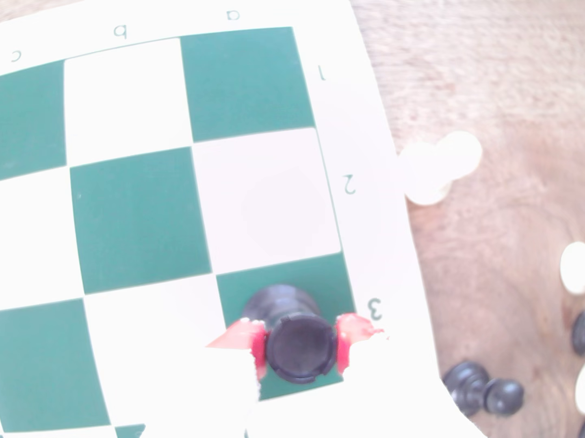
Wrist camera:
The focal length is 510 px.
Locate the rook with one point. (298, 349)
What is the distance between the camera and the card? The camera can't see the card from here.
